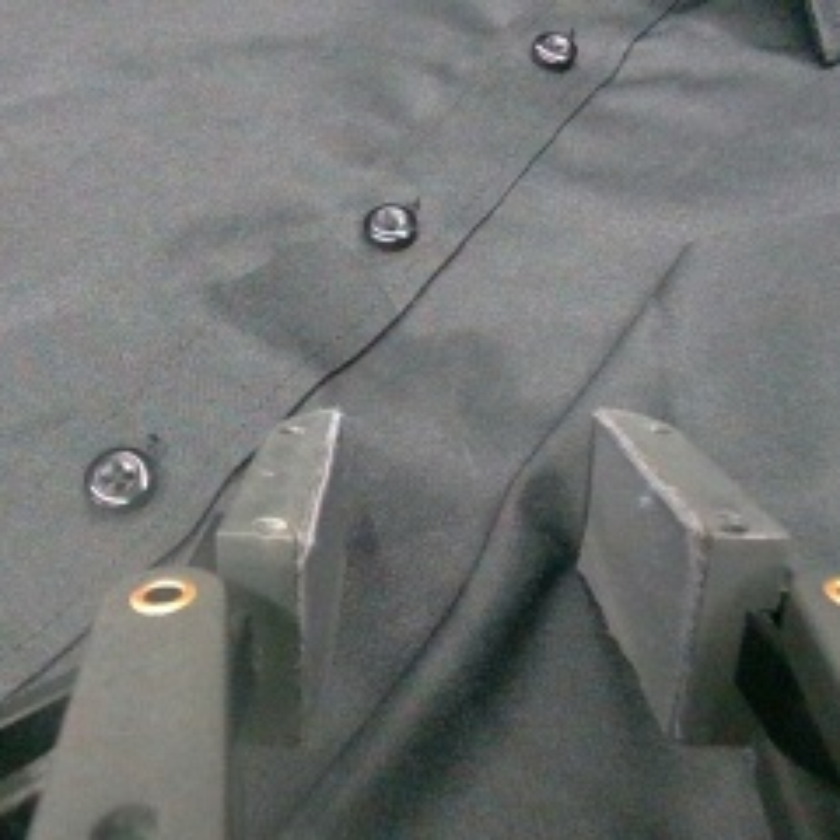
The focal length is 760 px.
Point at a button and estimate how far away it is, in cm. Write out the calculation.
Location: (120, 470)
Opposite edges: (85, 479), (152, 479)
Size in the image = 152 − 85 = 67 px
Real size ≈ 1.0 cm
Distance = focal length × real size / size in the image = 760 × 1.0 / 67 = 11.3 cm
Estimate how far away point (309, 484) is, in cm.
7.8
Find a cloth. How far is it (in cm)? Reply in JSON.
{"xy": [19, 257], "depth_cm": 15.2}
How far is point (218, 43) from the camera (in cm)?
19.2
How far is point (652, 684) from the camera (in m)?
0.074
